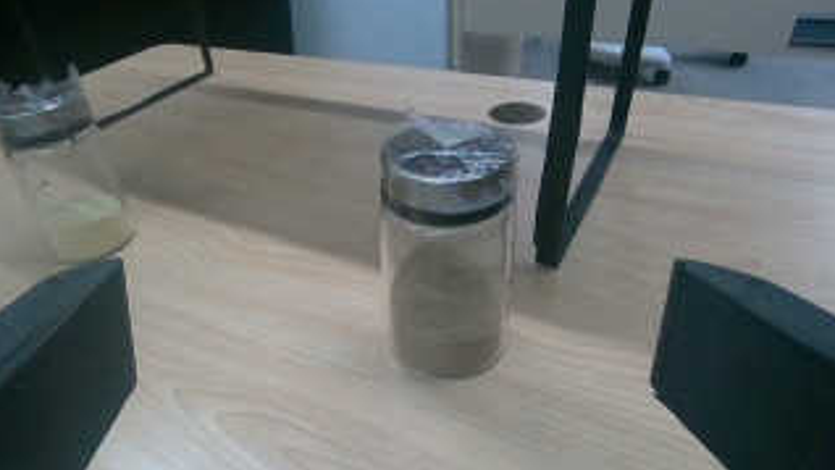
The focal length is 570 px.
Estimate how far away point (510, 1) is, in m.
1.602
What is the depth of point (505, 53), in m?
2.060
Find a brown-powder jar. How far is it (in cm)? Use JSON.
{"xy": [445, 256], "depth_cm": 25.2}
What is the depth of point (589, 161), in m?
0.467
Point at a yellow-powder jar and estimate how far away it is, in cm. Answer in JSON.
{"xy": [59, 169], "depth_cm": 38.0}
